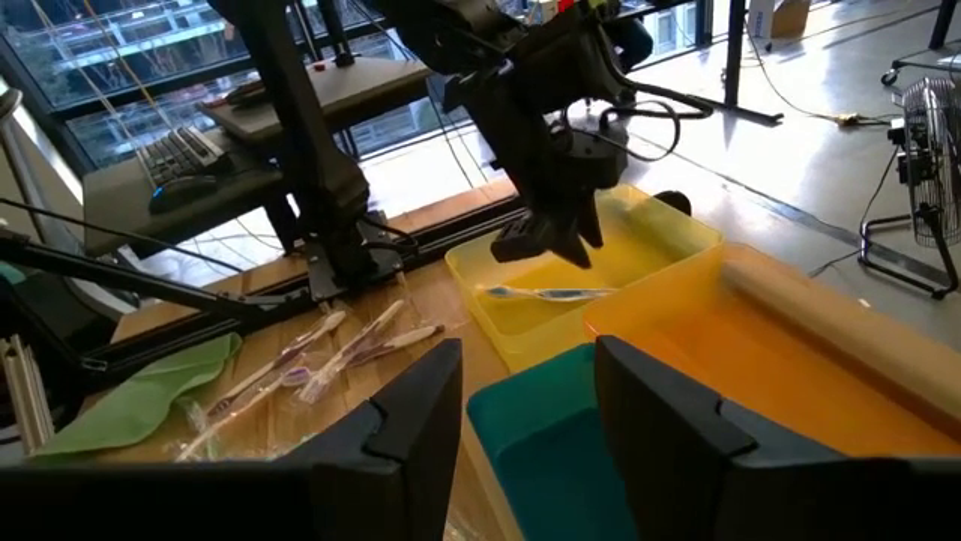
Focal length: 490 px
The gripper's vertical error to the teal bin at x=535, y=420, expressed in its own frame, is 21 centimetres down.
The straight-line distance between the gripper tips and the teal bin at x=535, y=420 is 32 centimetres.
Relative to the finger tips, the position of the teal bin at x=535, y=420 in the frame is lower.
